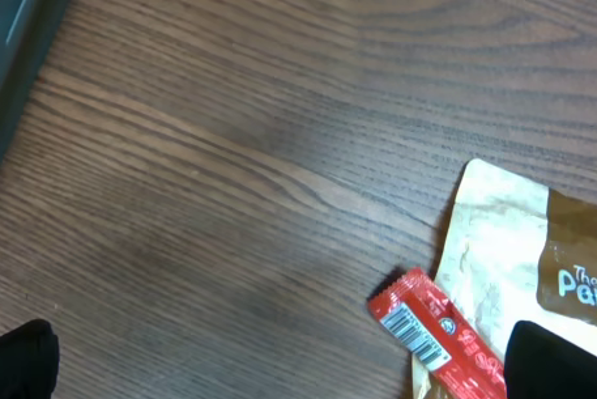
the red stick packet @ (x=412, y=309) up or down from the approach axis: down
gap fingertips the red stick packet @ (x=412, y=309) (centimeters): 13.1
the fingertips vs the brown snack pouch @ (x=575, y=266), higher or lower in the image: lower
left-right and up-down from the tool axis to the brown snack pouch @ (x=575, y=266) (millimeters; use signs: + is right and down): (143, 46)
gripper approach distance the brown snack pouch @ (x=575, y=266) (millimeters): 94
